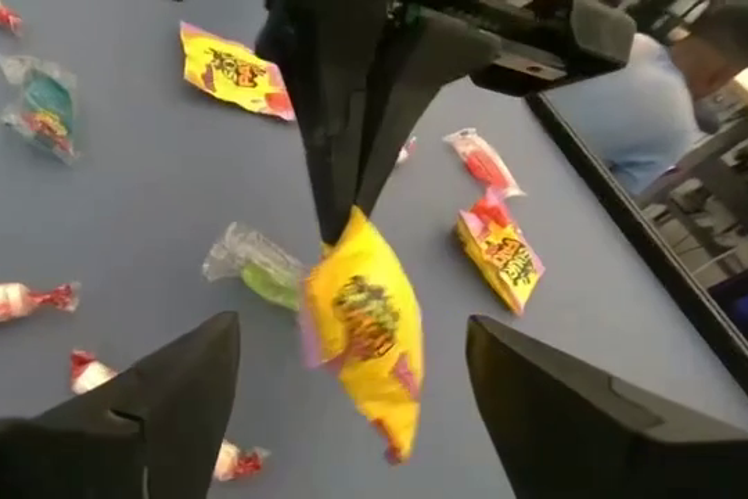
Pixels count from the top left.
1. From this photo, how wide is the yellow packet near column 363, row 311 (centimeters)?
Approximately 3.0cm
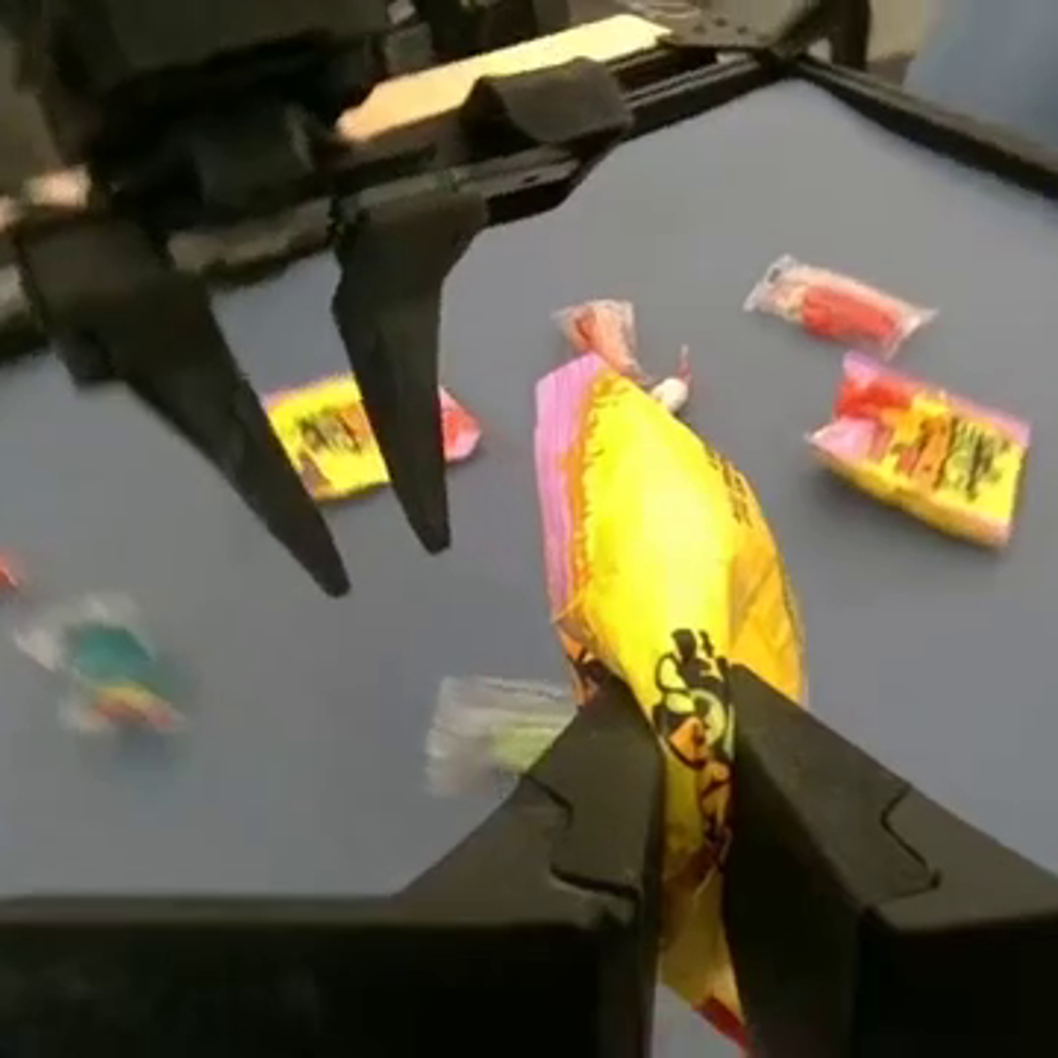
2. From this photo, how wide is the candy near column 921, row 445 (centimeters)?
Approximately 6.9cm
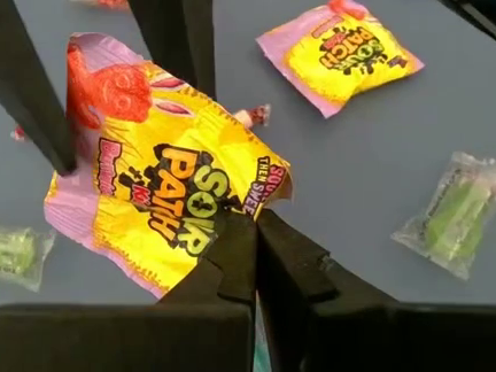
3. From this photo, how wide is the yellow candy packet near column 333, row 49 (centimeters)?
Approximately 7.3cm
